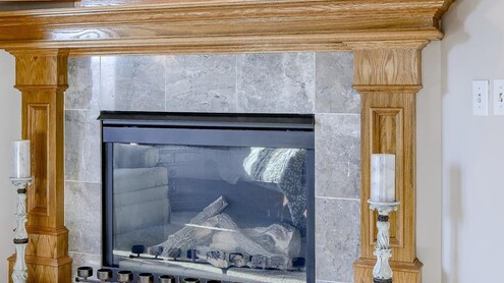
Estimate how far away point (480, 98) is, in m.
2.209
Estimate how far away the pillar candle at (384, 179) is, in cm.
222.5
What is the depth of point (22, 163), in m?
2.828
